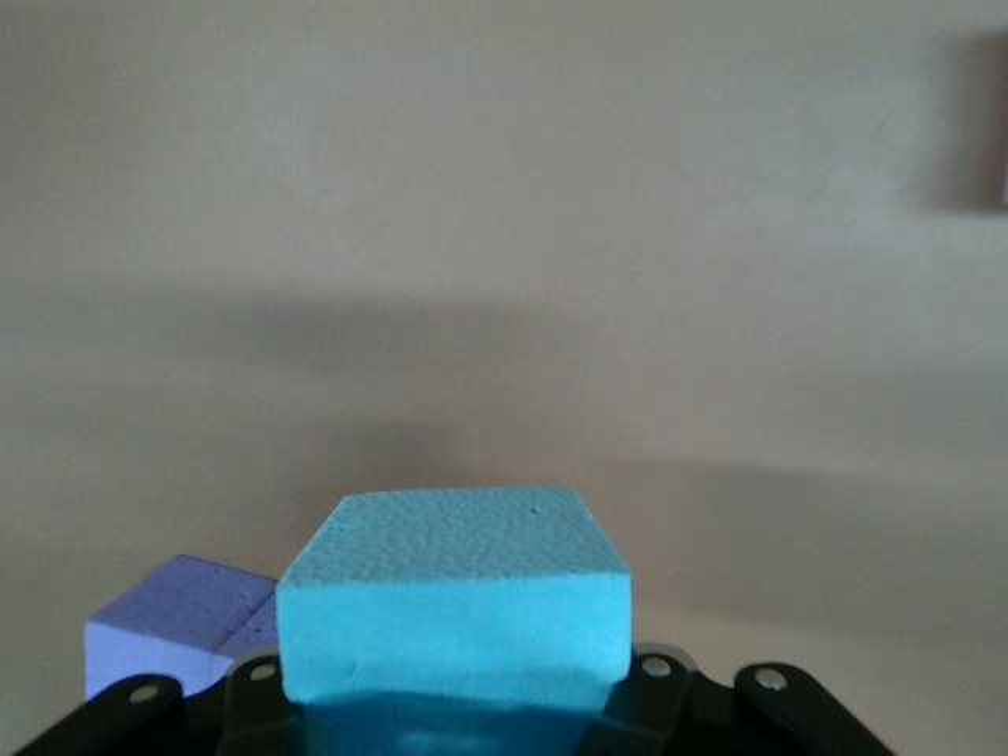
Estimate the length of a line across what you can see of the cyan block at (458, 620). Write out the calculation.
True size ~ 5.7 cm
Edge pixels: (279, 624), (630, 618)
Size in pixels = sqrt((630 - 279)**2 + (624 - 618)**2) = 351 px
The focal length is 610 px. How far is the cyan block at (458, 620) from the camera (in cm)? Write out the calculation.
Depth = focal length * true size / size in pixels = 610 * 5.7 / 351 = 9.9 cm
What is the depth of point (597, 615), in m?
0.100
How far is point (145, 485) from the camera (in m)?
0.308
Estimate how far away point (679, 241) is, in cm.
24.4
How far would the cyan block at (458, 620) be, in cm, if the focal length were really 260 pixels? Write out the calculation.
Depth = focal length * true size / size in pixels = 260 * 5.7 / 351 = 4.2 cm
